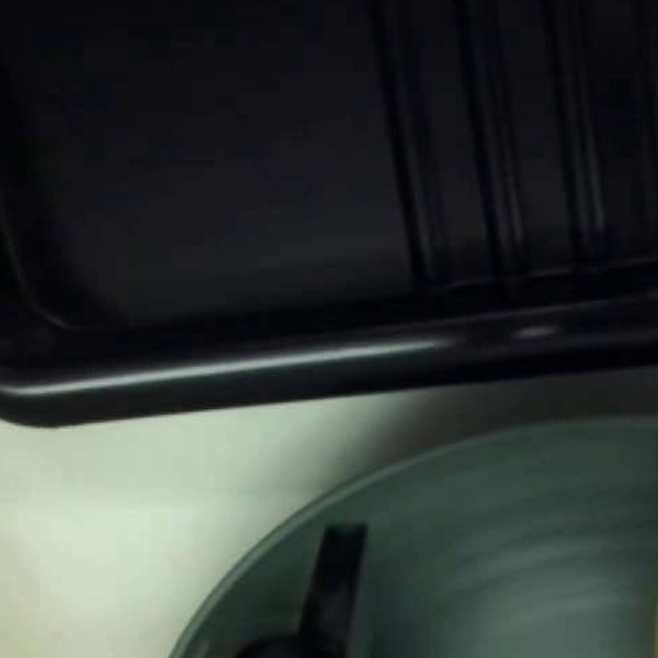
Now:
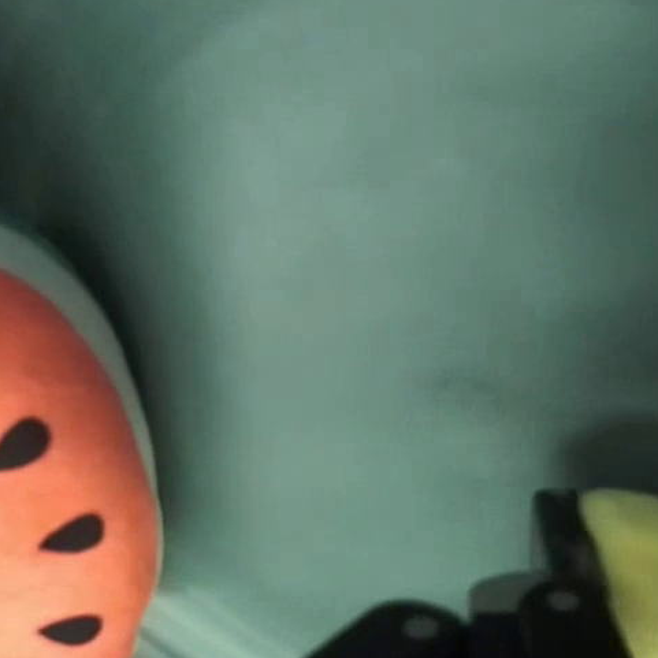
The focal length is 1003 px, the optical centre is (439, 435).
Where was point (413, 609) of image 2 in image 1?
on the gripper
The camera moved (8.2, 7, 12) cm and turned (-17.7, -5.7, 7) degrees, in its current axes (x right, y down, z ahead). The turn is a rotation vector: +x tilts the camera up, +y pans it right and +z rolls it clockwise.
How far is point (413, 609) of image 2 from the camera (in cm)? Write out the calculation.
In image 1: it moves with the camera, so can't triangulate
Depth by eye ≈ 12.2 cm
